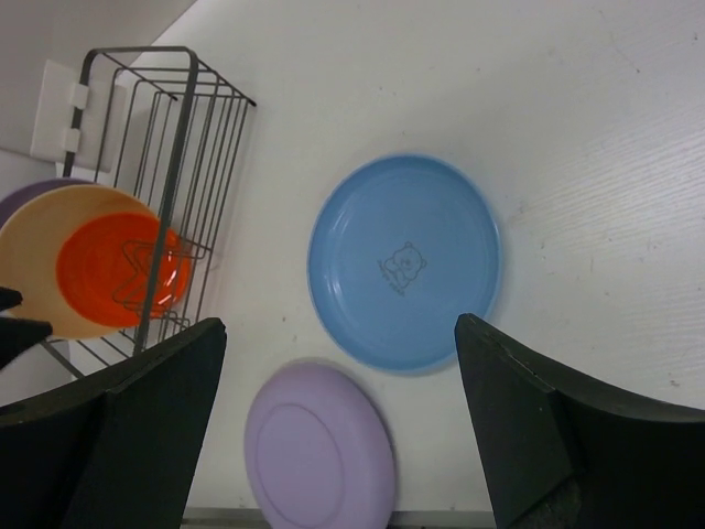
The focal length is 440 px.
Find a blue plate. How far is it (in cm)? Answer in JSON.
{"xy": [404, 252], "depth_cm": 40.4}
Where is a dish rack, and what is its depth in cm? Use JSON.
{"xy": [167, 82], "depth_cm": 58.7}
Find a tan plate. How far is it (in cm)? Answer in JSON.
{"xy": [35, 234], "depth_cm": 48.6}
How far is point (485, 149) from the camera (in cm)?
37.7
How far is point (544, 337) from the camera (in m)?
0.34
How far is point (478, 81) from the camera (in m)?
0.38
